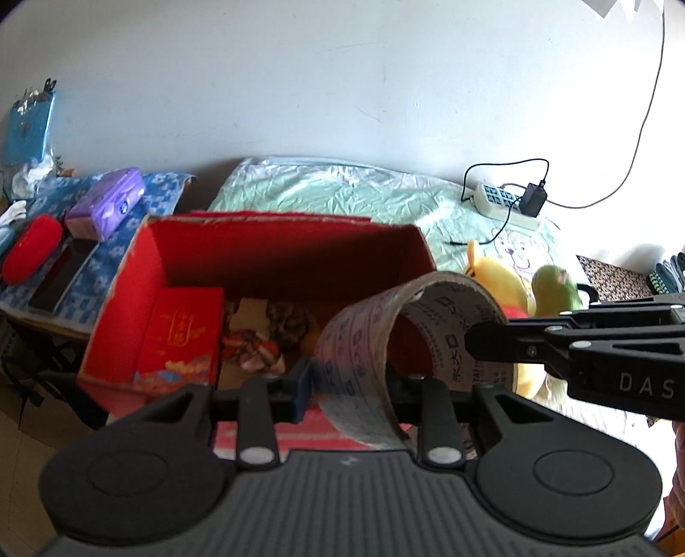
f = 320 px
is the spot at (340, 292) more distant from the lens than the spot at (377, 118)
True or false?
false

What's the camera depth reading for the spot at (90, 235)?
41.1 cm

I'd like to know which is nearer the camera: the spot at (528, 386) or the spot at (609, 384).
the spot at (609, 384)

Does the spot at (433, 125) or the spot at (132, 396) sit farther from the camera?
the spot at (433, 125)

